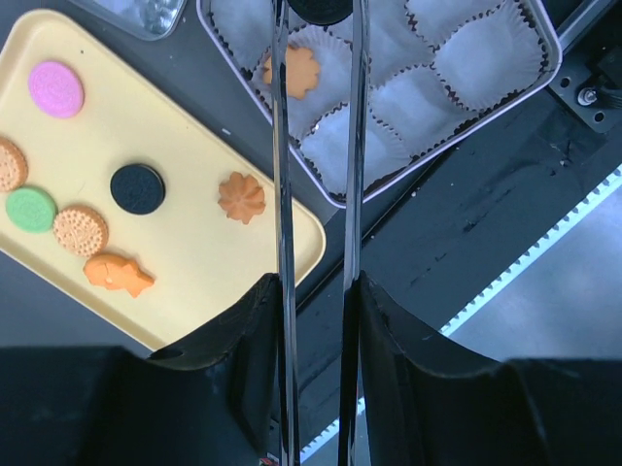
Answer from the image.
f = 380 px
To check whether a tray fits between them, you run a ruler from the round dotted orange cookie at pixel (81, 230) toward the orange flower cookie at pixel (243, 196). Which way in the picture does it point, right or left? Answer: right
If the photo were cut vertically halfway between the pink cookie at pixel (56, 91) and the orange flower cookie at pixel (243, 196), would the pink cookie at pixel (56, 91) be on the left or right piece? Answer: left
Which side of the image centre is crowded by the orange fish-shaped cookie at pixel (109, 271), right or left? Answer: left
